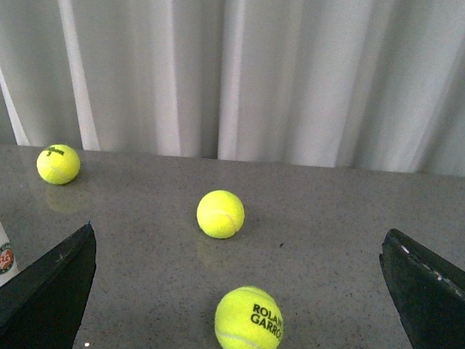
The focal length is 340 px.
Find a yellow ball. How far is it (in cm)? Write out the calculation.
Location: (249, 319)
Opposite edges: (218, 339), (278, 309)
Size in the image = sqrt((278 - 218)**2 + (339 - 309)**2) = 67 px
Actual size ~ 6.4 cm
Depth = focal length * actual size / size in the image = 340 * 6.4 / 67 = 32.5 cm
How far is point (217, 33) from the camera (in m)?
0.584
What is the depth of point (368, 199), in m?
0.584
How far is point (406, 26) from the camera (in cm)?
55.3
